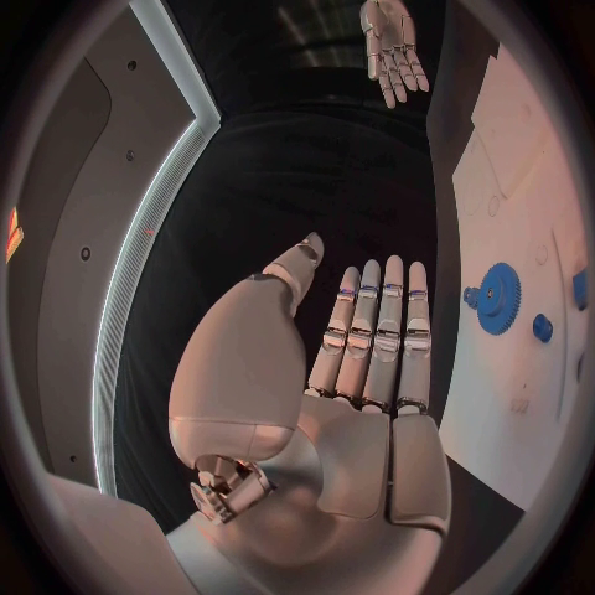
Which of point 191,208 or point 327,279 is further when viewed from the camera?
point 191,208

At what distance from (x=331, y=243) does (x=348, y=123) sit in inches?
27.76

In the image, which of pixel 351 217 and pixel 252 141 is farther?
pixel 252 141

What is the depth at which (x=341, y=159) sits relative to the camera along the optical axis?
0.748 m

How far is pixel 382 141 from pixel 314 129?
0.411 m

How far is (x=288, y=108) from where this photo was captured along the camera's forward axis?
95.9cm

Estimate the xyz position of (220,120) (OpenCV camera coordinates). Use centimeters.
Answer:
(-74.8, -133.2, 114.3)

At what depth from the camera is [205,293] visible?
2.555ft

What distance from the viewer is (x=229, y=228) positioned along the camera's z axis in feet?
2.696

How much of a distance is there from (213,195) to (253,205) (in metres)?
0.354

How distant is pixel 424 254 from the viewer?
566mm

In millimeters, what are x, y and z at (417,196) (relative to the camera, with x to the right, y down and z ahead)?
(539, -378, 617)

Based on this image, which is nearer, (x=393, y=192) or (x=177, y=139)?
(x=393, y=192)

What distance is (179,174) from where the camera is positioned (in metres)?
1.038

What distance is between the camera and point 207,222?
882 mm

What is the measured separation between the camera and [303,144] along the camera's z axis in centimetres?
83.1

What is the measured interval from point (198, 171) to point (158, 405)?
4.447 feet
